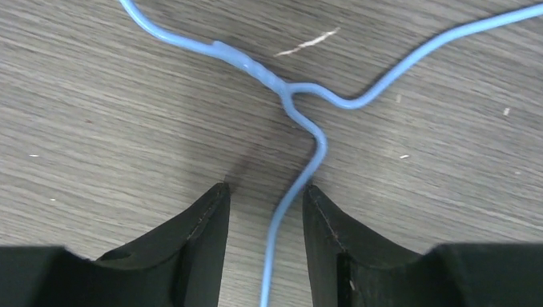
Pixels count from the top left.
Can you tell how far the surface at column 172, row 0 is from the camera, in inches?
Roughly 5.0 inches.
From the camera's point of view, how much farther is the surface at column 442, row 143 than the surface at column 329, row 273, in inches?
Roughly 2.3 inches.
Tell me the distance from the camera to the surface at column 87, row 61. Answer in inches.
Roughly 5.3 inches.
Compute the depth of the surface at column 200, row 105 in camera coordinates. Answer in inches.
Roughly 5.5 inches.
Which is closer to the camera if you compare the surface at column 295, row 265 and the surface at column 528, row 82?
The surface at column 528, row 82.
